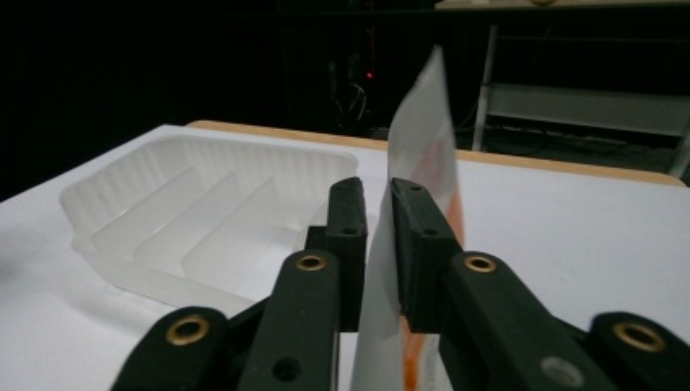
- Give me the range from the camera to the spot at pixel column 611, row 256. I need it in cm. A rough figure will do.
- About 30 cm
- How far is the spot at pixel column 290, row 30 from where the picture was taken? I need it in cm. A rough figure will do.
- About 144 cm
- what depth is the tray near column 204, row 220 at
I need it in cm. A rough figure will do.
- About 33 cm
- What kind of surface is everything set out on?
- A white tabletop with a wooden edge
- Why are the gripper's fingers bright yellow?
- They aren't yellow; they're black
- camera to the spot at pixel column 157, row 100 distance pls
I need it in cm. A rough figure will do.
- About 136 cm
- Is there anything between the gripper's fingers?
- Yes, a thin white and orange packet or sheet
